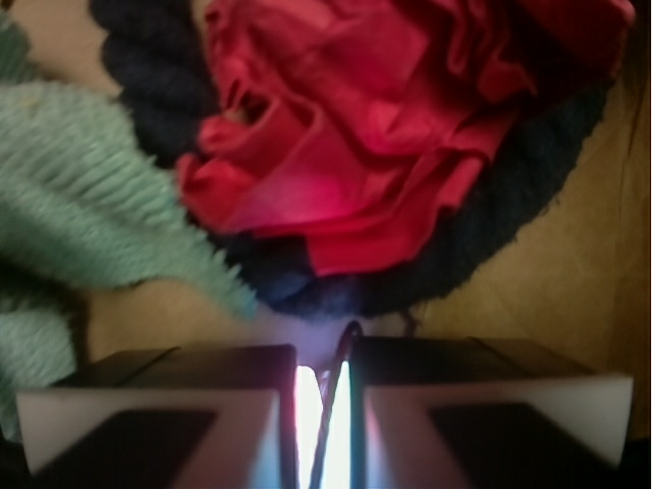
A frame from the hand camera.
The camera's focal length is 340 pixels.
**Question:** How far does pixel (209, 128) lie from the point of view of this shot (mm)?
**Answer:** 34 millimetres

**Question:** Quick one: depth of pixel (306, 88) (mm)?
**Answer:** 32 millimetres

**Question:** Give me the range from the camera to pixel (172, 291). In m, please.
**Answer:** 0.069 metres

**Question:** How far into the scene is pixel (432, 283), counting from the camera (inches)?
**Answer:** 2.2 inches

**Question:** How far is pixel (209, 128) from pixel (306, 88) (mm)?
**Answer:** 11 millimetres

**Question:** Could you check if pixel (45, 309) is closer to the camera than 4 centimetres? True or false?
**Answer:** false

